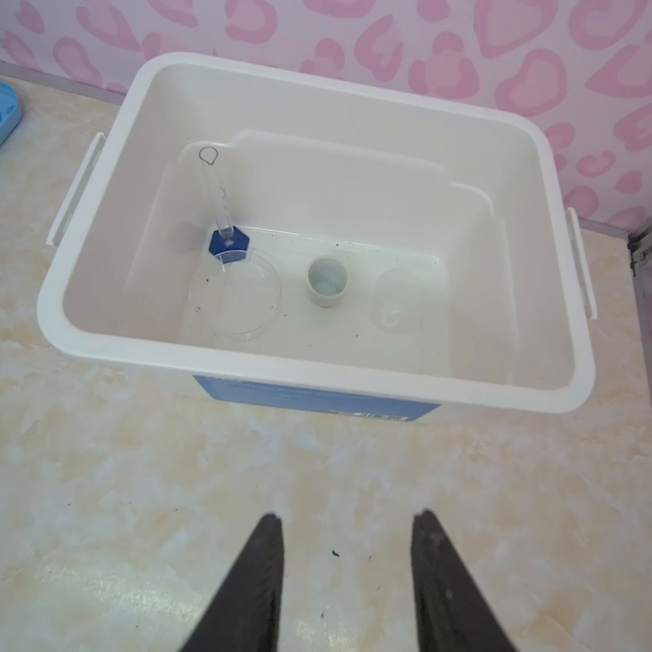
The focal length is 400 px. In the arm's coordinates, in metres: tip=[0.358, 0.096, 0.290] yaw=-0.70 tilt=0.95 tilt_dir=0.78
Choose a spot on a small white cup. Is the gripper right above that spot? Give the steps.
Small white cup: at (330, 279)
Going straight down, the gripper lands at: (298, 532)
Error right in the image ≈ 0.022 m
Error up in the image ≈ 0.213 m
Image right, in the arm's axes = (cos(yaw), sin(yaw)) = (cos(-0.70), sin(-0.70)) = (0.765, -0.644)
Image up, in the arm's axes = (-sin(yaw), cos(yaw)) = (0.644, 0.765)
Move = error right × image right + error up × image up = 0.022 × (0.765, -0.644) + 0.213 × (0.644, 0.765) = (0.154, 0.149) m
New position = tip + move = (0.358, 0.096) + (0.154, 0.149) = (0.512, 0.245) m
Length of the move = √(0.154² + 0.149²) = 0.214 m
Lined up (within 0.02 m)? 0.214 ≥ 0.02, so no
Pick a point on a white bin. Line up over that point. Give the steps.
White bin: at (381, 179)
Going straight down, the gripper lands at: (298, 532)
Error right in the image ≈ 0.065 m
Error up in the image ≈ 0.283 m
Image right, in the arm's axes = (cos(yaw), sin(yaw)) = (cos(-0.70), sin(-0.70)) = (0.765, -0.644)
Image up, in the arm's axes = (-sin(yaw), cos(yaw)) = (0.644, 0.765)
Move = error right × image right + error up × image up = 0.065 × (0.765, -0.644) + 0.283 × (0.644, 0.765) = (0.232, 0.175) m
New position = tip + move = (0.358, 0.096) + (0.232, 0.175) = (0.590, 0.271) m
Length of the move = √(0.232² + 0.175²) = 0.291 m
Lined up already (within 0.02 m)? 0.291 ≥ 0.02, so no
